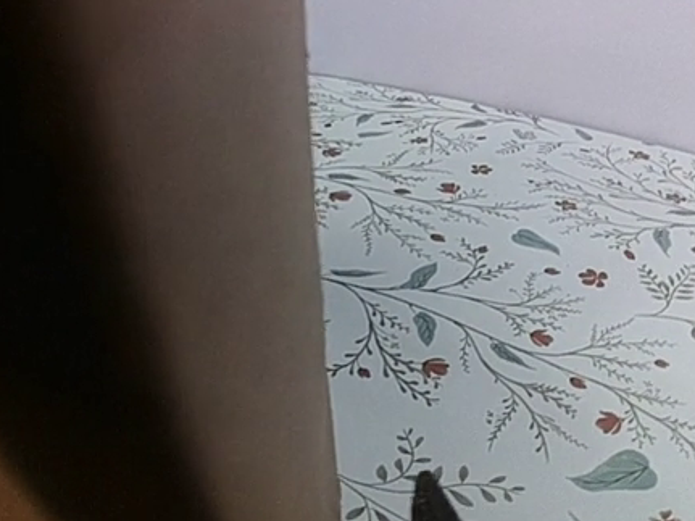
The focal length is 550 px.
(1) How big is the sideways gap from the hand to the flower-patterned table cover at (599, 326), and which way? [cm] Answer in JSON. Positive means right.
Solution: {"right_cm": 11.6}
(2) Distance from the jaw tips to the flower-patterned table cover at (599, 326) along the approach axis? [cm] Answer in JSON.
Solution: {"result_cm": 13.4}
